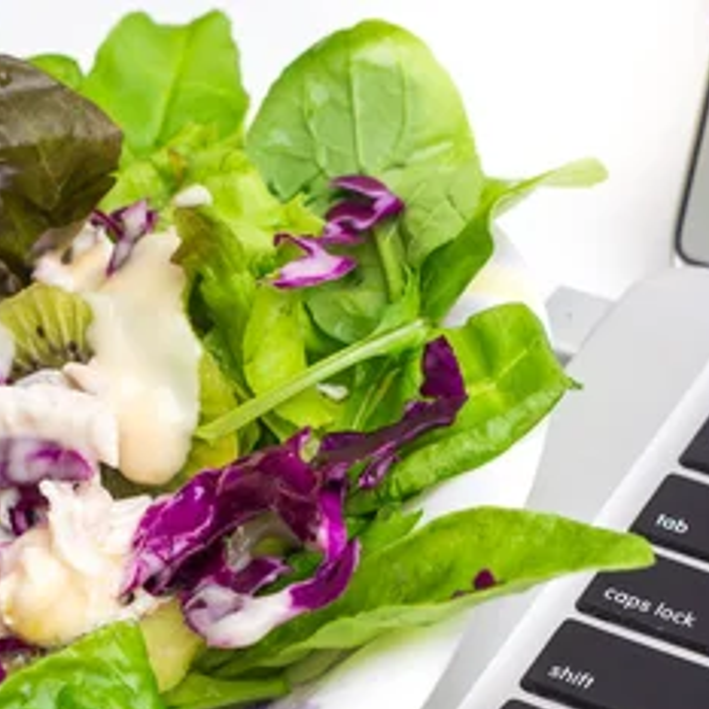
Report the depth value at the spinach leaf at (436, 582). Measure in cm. 46.3 centimetres
